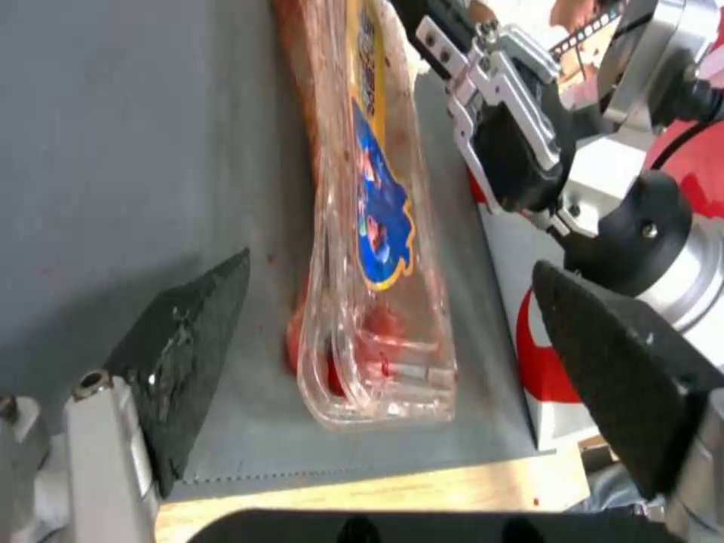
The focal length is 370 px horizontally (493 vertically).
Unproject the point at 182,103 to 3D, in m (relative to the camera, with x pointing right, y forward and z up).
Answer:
(-0.068, 0.138, 0.048)

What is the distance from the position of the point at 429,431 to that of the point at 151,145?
189mm

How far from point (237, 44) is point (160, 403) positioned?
140mm

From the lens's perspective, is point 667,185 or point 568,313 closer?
point 568,313

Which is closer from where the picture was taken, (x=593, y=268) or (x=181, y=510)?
(x=181, y=510)

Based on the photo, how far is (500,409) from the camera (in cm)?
34.5

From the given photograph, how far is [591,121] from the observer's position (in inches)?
7.24

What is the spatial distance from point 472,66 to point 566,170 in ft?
0.203

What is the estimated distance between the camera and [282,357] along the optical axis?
14.8 cm

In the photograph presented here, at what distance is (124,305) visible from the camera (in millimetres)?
105

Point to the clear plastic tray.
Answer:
[370, 249]

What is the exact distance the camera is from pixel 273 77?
0.188 meters

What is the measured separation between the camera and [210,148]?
5.69 inches

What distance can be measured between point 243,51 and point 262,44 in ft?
0.057

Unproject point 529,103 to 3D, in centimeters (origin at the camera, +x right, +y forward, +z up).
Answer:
(8.0, 17.4, 6.0)

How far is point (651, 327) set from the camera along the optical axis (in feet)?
0.277

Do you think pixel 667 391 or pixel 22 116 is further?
pixel 22 116

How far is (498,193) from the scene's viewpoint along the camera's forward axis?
19.5 centimetres
